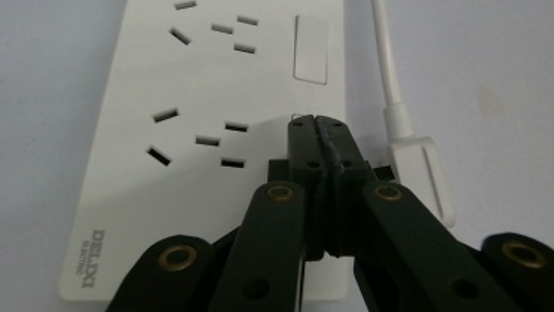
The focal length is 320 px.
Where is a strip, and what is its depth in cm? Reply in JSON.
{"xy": [202, 75], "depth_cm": 11.5}
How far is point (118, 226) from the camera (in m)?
0.093
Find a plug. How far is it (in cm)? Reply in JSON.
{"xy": [425, 165], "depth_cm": 12.1}
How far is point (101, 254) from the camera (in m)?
0.090
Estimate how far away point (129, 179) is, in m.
0.098
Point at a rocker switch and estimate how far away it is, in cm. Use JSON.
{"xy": [312, 46], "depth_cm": 13.3}
